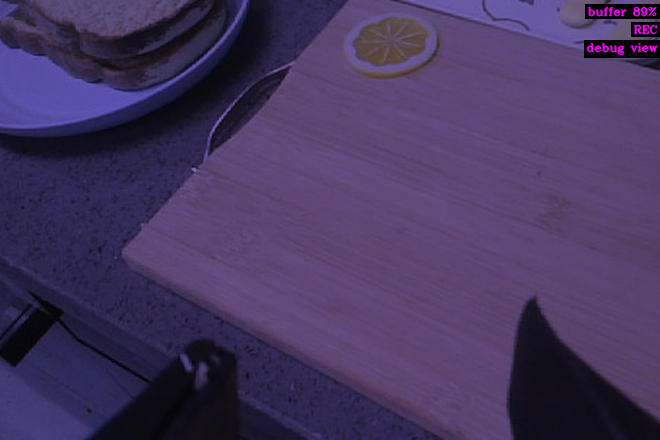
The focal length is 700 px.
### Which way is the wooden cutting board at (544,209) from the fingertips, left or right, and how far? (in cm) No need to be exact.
That's 9 cm right.

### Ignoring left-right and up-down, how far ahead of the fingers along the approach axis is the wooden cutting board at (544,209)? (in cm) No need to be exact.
Close to 23 cm.

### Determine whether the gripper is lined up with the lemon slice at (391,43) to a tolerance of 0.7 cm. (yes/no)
no

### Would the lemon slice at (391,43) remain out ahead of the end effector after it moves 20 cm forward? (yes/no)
yes

